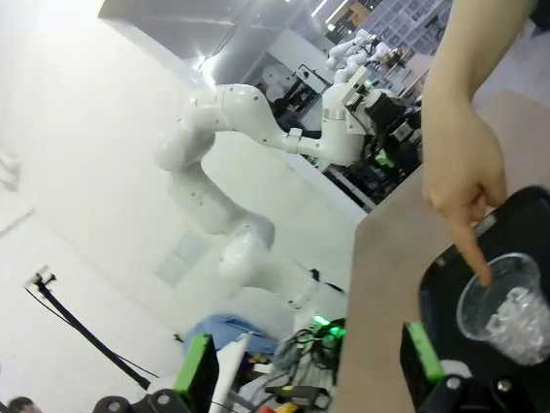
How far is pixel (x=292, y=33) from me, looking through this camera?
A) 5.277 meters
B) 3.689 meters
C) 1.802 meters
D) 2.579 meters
A)

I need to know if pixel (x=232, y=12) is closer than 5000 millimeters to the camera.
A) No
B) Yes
B)

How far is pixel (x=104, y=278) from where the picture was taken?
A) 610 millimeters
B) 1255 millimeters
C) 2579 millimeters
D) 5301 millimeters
C)

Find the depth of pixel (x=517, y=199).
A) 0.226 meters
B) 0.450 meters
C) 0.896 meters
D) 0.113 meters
B)

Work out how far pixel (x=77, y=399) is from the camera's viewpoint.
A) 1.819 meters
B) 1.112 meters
A)

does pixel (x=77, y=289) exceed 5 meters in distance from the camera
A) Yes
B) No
B)

